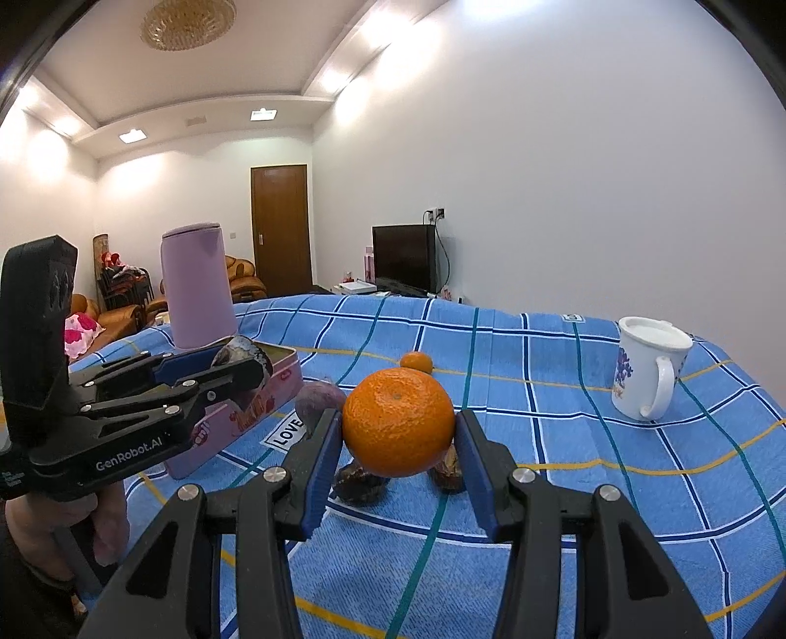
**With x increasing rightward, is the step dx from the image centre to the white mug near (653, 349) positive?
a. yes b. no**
a. yes

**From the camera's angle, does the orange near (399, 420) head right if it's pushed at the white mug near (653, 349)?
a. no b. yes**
b. yes

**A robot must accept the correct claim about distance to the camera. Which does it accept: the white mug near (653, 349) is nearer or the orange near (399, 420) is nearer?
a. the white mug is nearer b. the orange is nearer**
b. the orange is nearer

